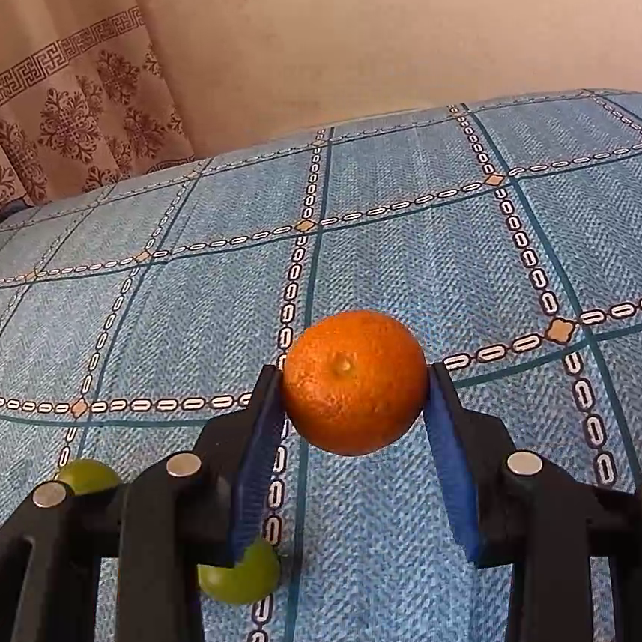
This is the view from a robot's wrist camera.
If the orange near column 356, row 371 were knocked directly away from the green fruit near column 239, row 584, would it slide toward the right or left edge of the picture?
Right
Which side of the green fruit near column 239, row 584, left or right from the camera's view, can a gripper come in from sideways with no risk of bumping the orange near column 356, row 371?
Left
